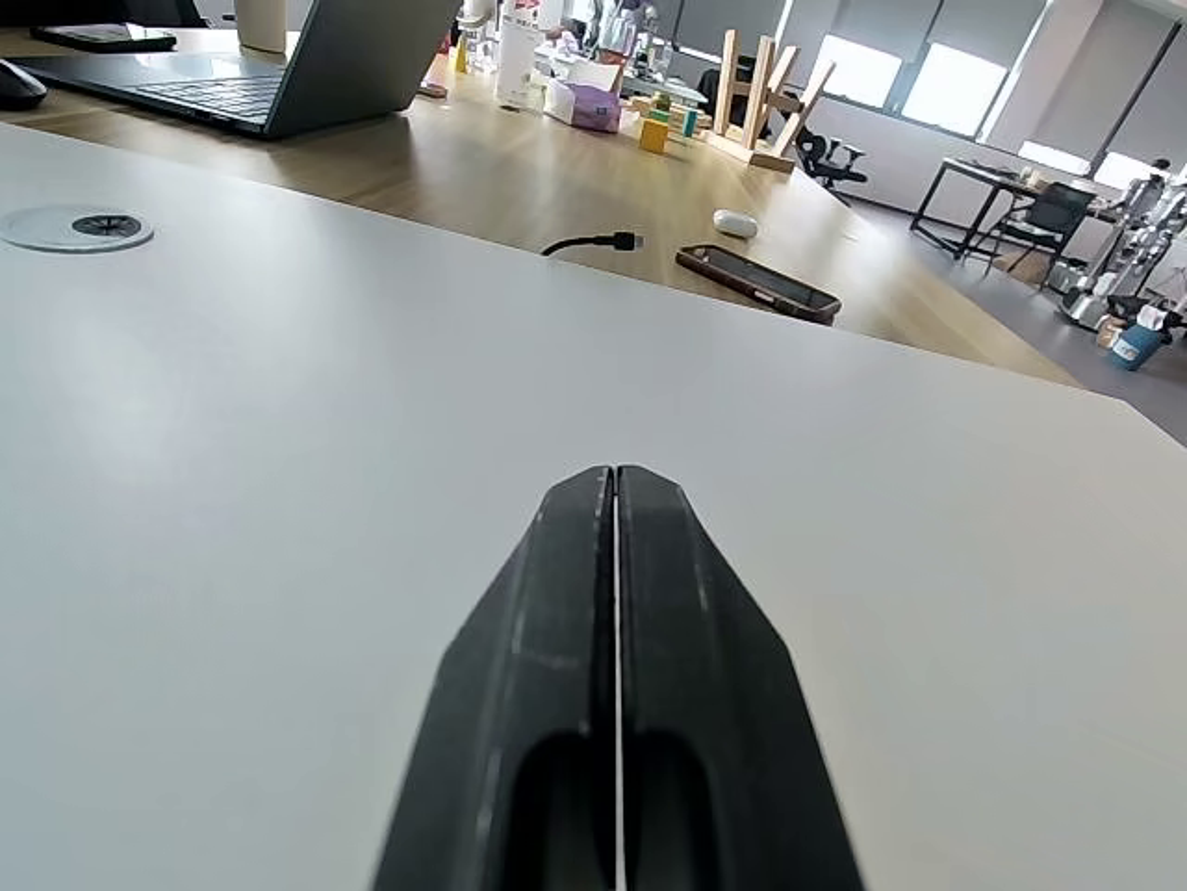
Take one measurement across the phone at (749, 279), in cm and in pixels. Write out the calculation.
Actual span ≈ 15.6 cm
Edge pixels: (681, 249), (836, 317)
Span in pixels = √((836 - 681)² + (317 - 249)²) = 169 px
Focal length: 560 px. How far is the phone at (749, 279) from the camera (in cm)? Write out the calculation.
Depth = focal length × actual span / span in pixels = 560 × 15.6 / 169 = 51.7 cm
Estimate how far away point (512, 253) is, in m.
0.394
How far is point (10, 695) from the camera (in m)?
0.116
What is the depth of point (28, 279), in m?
0.235
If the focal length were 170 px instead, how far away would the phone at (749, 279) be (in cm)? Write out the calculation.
Depth = focal length × actual span / span in pixels = 170 × 15.6 / 169 = 15.7 cm
